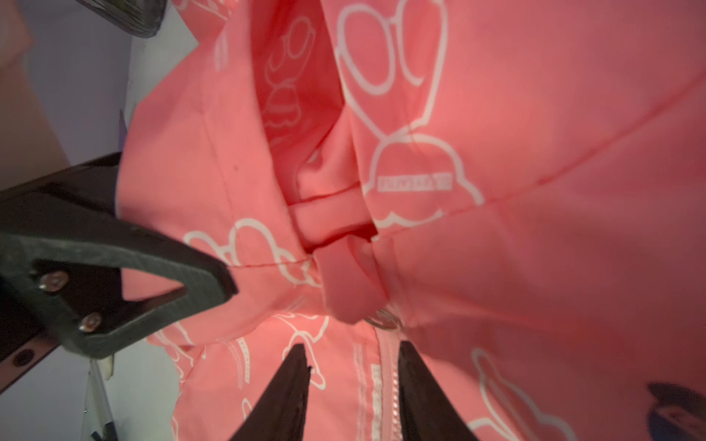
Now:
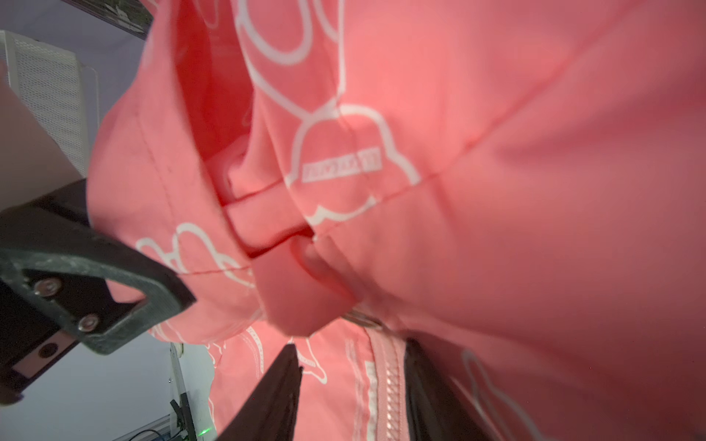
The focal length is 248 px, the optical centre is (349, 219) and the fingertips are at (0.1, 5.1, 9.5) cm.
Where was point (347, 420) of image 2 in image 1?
[349, 421]
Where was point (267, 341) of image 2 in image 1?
[257, 349]
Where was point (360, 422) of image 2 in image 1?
[364, 421]
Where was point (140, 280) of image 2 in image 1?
[189, 271]
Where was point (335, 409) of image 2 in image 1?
[336, 411]
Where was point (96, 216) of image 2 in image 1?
[125, 207]
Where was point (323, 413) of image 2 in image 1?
[322, 416]
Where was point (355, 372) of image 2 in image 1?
[359, 375]
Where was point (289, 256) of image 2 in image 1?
[347, 252]
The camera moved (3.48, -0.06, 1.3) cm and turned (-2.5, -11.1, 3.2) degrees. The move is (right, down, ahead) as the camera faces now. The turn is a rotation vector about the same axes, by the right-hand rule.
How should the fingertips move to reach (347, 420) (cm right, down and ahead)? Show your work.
Same point in image 1: (349, 421)
Lens distortion: small
Without the rotation = (349, 421) rotated by (2.5, 11.1, -3.2) degrees = (408, 406)
Shift in x = 408 - 347 = 61 px
Pixels from centre = 408 - 349 = 59 px
Depth = (focal length * move right - pixels from centre * move ahead) / shift = (248 * 3.48 - 59 * 1.3) / 61 = (863.04 - 76.7) / 61 = 786.34 / 61 = 12.9 cm
Right of the camera: about -0.1 cm
Down from the camera: about 9.8 cm
From the fingertips = (right, down, depth) - fingertips = (-0.1, 9.8, 12.9) - (0.1, 5.1, 9.5) = (-0.2, 4.7, 3.4) cm
Between the fingers? no
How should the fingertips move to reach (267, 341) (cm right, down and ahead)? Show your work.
Same point in image 1: (257, 349)
Lens distortion: small
Without the rotation = (257, 349) rotated by (2.5, 11.1, -3.2) degrees = (316, 333)
Shift in x = 316 - 267 = 49 px
Pixels from centre = 316 - 349 = -33 px
Depth = (focal length * move right - pixels from centre * move ahead) / shift = (248 * 3.48 - (-33) * 1.3) / 49 = (863.04 - (-42.9)) / 49 = 905.94 / 49 = 18.5 cm
Right of the camera: about -6.1 cm
Down from the camera: about 8.6 cm
From the fingertips = (right, down, depth) - fingertips = (-6.1, 8.6, 18.5) - (0.1, 5.1, 9.5) = (-6.2, 3.5, 9.0) cm
Between the fingers? no
